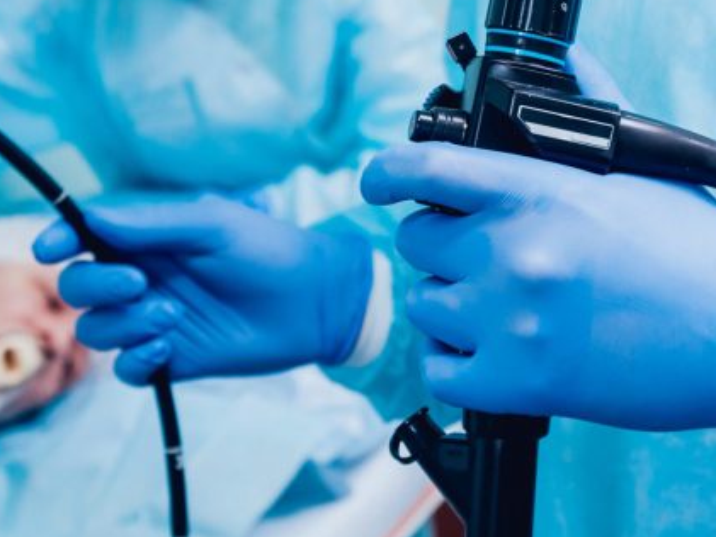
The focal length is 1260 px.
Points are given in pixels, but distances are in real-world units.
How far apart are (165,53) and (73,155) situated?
0.40 metres

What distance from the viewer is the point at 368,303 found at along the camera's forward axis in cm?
92

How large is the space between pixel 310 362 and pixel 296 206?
912 mm

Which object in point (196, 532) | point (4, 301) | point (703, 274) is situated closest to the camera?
point (703, 274)

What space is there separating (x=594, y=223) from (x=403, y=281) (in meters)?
0.34

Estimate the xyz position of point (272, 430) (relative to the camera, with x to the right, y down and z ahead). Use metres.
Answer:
(-0.10, 0.20, 1.55)

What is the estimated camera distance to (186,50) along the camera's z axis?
1941 millimetres

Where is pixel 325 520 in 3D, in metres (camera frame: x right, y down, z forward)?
(-0.04, 0.29, 1.51)

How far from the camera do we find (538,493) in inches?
36.9

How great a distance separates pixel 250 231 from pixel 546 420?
11.6 inches

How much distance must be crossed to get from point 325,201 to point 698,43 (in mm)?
1104

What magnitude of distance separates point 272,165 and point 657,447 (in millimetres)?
1308

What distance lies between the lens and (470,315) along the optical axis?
2.07 ft

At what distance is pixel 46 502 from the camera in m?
1.54

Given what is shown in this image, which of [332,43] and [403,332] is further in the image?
[332,43]

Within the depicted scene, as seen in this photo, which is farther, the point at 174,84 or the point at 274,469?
the point at 174,84

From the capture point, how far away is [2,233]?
1.84 metres

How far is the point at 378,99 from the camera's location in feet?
6.36

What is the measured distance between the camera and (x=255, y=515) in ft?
4.66

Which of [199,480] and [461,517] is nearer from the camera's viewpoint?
[461,517]

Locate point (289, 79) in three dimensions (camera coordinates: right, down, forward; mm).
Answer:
(-108, -302, 1992)

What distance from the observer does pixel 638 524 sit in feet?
2.71

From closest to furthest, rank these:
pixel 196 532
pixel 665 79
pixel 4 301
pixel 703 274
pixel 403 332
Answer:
pixel 703 274 → pixel 665 79 → pixel 403 332 → pixel 196 532 → pixel 4 301
